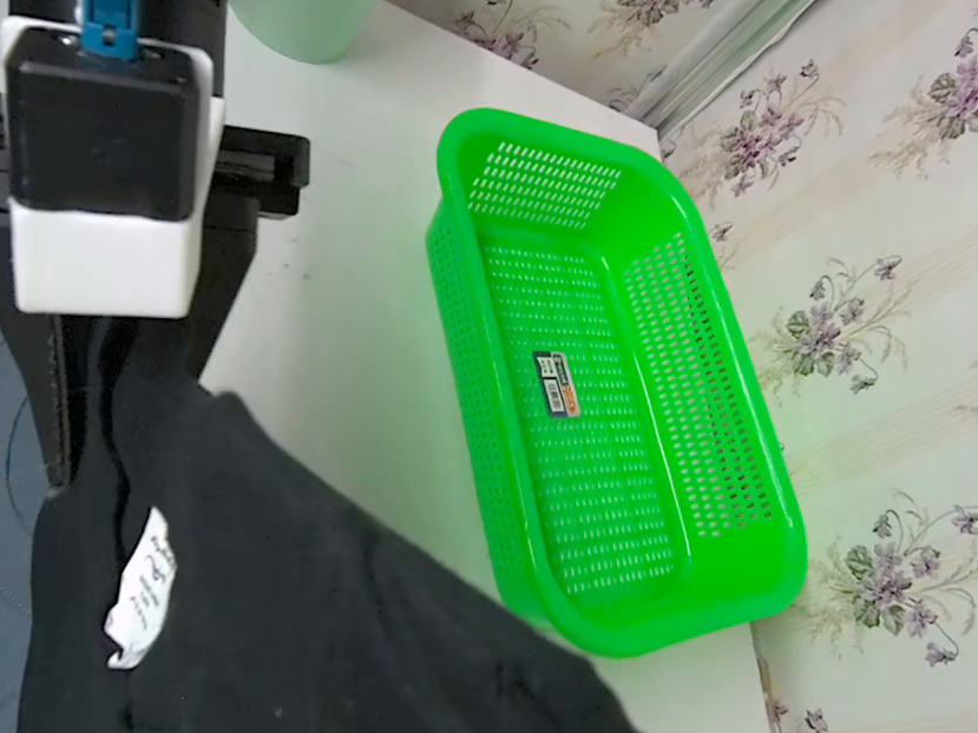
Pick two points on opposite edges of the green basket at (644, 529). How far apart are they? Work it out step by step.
Physical span ≈ 37.5 cm
Edges: (523, 117), (675, 642)
Span in pixels = √((675 − 523)² + (642 − 117)²) = 547 px
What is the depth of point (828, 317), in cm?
72.2
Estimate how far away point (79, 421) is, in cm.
22.5
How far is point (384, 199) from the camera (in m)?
0.625
